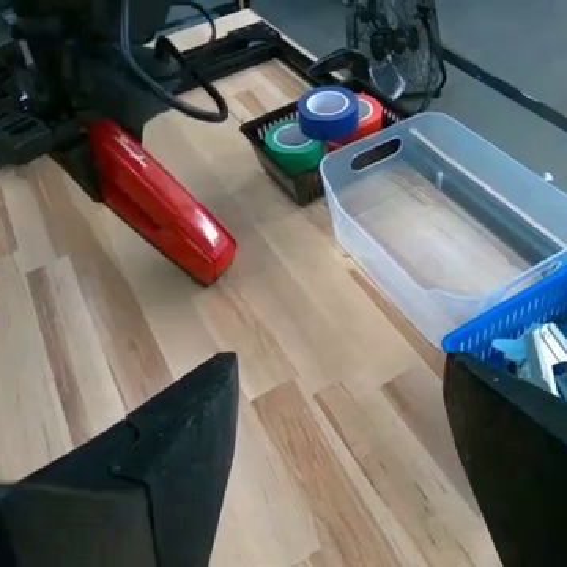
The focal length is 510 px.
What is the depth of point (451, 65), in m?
2.370
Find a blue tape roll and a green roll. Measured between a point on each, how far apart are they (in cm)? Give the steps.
Blue tape roll: pixel (328, 104), depth ~ 52.4 cm
Green roll: pixel (296, 151), depth ~ 50.9 cm
Gap across the image ~ 6.2 cm
Depth gap = 52.4 - 50.9 = 1.5 cm
Total distance = sqrt(gap across the image**2 + depth gap**2) = sqrt(6.2**2 + 1.5**2) = 6.4 cm
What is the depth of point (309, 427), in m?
0.379
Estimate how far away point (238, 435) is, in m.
0.380
